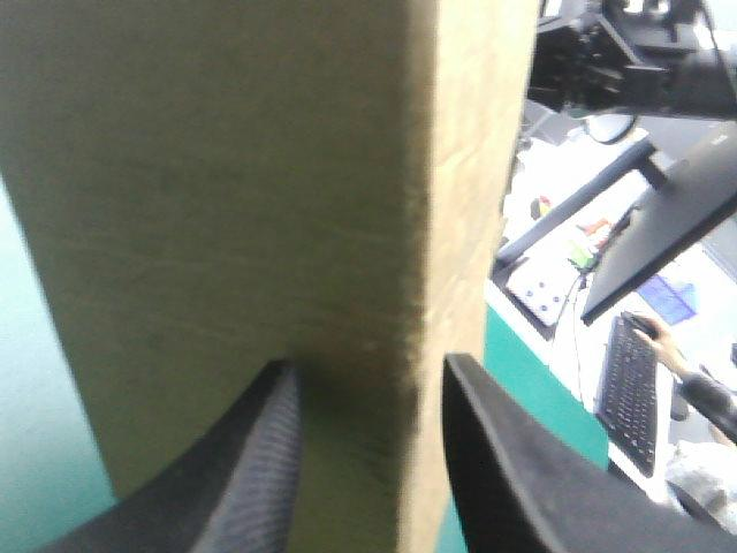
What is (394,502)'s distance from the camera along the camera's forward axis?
13.2 cm

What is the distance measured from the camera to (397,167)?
95mm

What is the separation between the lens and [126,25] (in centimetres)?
10.2

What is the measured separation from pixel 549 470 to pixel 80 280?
0.114m

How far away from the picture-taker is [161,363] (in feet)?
0.463

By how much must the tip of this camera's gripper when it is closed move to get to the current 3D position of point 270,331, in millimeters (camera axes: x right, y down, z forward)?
(-22, -14, 2)

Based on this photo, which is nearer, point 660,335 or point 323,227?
point 323,227

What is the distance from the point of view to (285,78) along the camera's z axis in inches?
3.74

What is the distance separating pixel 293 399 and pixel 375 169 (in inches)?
1.81

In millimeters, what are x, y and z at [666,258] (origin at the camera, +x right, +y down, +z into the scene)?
(311, 11, 592)

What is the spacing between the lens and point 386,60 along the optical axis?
88mm

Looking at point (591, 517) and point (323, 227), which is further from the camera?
point (323, 227)

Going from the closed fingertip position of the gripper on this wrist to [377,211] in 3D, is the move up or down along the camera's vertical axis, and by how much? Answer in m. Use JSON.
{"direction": "up", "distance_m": 0.038}

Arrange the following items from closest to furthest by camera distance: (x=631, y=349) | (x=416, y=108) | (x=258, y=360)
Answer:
(x=416, y=108) < (x=258, y=360) < (x=631, y=349)

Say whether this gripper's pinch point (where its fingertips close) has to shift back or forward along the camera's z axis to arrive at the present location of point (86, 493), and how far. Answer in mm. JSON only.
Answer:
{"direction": "forward", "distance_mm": 242}

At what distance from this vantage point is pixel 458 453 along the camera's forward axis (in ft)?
0.336

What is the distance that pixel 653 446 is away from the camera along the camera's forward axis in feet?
2.797

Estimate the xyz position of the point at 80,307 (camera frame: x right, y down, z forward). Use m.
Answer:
(-0.071, 0.015, 0.143)

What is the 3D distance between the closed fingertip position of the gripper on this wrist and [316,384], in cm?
1.3

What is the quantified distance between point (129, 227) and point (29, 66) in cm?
3.7

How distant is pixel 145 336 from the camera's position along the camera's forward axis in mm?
139

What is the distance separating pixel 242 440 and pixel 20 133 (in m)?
0.086

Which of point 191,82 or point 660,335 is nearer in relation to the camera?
point 191,82

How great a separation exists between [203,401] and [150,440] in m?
0.031

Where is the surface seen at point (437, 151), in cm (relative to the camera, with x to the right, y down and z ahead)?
(1.2, -1.7, 9.7)

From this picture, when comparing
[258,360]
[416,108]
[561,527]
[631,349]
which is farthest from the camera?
[631,349]

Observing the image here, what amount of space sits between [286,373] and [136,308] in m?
0.049
